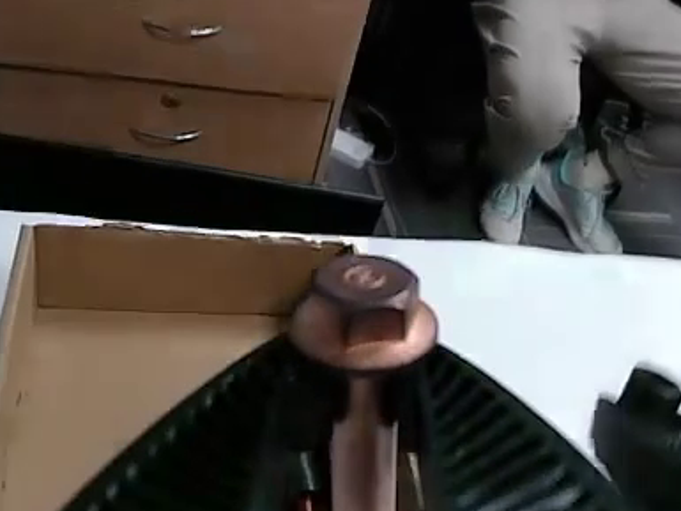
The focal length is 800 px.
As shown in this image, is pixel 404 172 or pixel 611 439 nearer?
pixel 611 439

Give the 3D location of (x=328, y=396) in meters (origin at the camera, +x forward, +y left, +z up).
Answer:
(0.120, 0.002, -0.021)

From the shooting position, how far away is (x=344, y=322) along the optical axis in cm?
11.7

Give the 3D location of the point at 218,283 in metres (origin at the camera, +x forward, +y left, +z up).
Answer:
(0.407, 0.061, -0.014)

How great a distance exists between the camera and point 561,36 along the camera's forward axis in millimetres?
1498

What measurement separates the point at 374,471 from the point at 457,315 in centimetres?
34.2

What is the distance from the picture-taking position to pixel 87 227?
37.2cm

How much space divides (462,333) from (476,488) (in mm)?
362

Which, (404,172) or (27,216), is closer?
(27,216)

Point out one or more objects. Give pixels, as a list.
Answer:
- bolt (363, 305)

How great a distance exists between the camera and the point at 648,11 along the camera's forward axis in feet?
4.950

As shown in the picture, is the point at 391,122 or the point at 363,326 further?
the point at 391,122

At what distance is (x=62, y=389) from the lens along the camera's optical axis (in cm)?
36.4

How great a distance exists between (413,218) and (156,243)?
1.462 m

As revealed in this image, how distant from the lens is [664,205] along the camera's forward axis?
2.142 metres

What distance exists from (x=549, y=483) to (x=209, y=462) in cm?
4.0

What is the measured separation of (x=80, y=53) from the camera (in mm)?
1135

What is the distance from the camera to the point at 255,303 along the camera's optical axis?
1.377 feet
